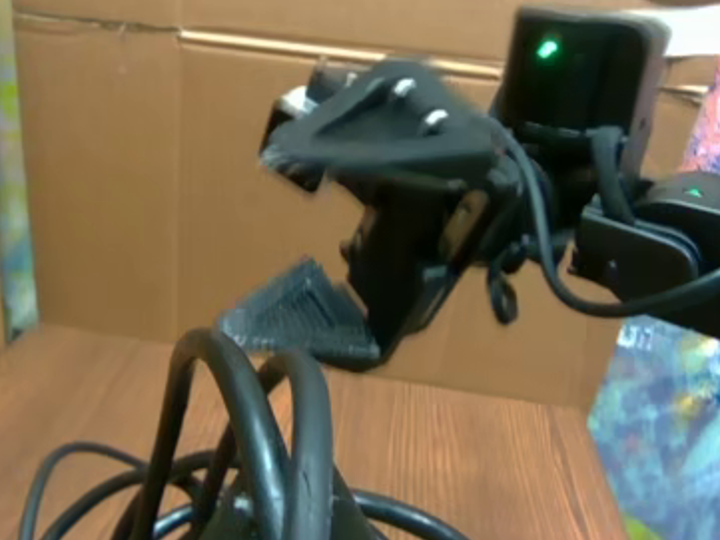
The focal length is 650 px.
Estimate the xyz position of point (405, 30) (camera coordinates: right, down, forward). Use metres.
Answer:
(0.050, -0.269, 0.729)

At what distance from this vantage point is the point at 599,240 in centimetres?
30.5

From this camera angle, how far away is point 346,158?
22.1 centimetres

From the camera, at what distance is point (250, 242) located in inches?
33.39

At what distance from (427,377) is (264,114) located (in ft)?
1.40

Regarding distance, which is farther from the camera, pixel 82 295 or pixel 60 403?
pixel 82 295

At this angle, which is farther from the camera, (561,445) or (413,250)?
(561,445)

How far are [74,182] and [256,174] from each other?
251mm

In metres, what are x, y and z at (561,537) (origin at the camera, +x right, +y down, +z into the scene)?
(0.213, 0.285, 0.719)

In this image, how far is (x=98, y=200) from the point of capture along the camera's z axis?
0.84 m

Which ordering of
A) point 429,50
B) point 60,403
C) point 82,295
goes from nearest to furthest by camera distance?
point 429,50, point 60,403, point 82,295

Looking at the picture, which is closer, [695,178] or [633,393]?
[695,178]

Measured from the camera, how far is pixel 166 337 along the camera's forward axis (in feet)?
3.04

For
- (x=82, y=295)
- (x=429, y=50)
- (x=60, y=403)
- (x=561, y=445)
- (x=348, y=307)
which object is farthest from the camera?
(x=82, y=295)

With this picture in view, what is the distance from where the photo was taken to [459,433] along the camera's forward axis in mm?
849

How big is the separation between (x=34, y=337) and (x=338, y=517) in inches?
37.24

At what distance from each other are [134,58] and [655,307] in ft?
2.21

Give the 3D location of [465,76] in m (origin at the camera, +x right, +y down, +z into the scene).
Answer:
(0.119, -0.221, 0.747)

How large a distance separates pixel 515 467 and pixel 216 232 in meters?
0.48

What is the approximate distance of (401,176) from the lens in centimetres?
23.5

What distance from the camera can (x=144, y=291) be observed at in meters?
0.90

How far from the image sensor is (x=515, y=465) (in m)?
0.81

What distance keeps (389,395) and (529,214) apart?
2.062 ft
